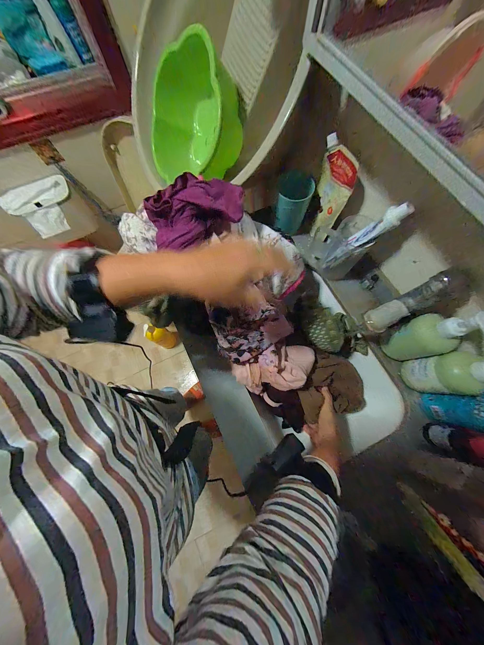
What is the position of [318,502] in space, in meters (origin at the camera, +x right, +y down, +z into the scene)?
(0.099, 0.233, 0.267)

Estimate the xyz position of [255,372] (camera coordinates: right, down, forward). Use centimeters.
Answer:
(2.8, 10.4, 43.2)

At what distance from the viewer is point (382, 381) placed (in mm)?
523

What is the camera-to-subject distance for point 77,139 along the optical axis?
83.2cm

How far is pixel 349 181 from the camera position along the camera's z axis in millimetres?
401

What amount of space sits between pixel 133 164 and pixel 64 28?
0.52m

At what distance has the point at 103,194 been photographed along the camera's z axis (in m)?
1.07

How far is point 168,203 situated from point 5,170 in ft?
3.69

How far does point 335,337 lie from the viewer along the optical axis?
414 mm

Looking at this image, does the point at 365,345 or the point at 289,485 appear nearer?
the point at 289,485

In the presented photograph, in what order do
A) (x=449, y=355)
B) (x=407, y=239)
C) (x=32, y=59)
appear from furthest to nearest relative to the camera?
(x=32, y=59) → (x=407, y=239) → (x=449, y=355)

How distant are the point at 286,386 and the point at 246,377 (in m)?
0.08

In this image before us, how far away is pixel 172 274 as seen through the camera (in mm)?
233

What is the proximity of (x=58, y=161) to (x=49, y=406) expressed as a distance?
1.25 m

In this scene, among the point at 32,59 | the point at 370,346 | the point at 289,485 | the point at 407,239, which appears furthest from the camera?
the point at 32,59

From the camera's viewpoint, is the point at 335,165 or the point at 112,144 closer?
the point at 335,165

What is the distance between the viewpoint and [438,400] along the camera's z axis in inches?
15.42

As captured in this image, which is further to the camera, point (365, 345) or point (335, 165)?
point (365, 345)

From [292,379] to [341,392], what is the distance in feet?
0.47

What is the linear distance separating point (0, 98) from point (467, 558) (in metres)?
1.66

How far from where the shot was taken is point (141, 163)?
3.005 ft

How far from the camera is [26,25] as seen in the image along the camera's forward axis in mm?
748

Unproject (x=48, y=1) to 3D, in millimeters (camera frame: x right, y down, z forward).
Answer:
(-702, -1167, 751)
